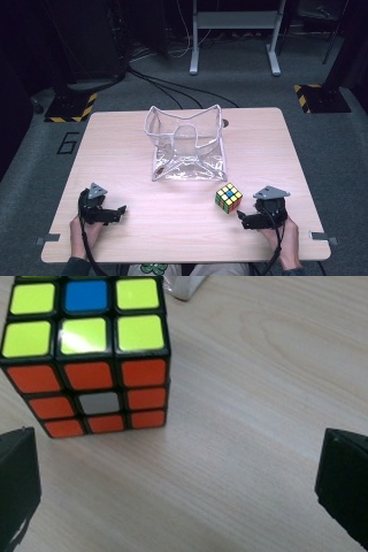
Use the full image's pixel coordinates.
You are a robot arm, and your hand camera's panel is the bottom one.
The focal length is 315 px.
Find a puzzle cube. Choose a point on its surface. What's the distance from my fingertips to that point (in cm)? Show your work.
Where the fingertips would meet: at (174, 443), depth ≈ 11.2 cm
Puzzle cube: at (86, 347), depth ≈ 10.2 cm
Ahead = object depth − fingertip depth = 10.2 − 11.2 = -1.0 cm
Right of the fingertips ≈ -3.0 cm
Down from the fingertips ≈ -3.2 cm
Straight-line distance = √(ahead² + right² + down²) = √((-1.0)² + (-3.0)² + (-3.2)²) = 4.5 cm
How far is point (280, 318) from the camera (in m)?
0.19
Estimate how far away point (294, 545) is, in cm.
12.9
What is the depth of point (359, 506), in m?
0.08
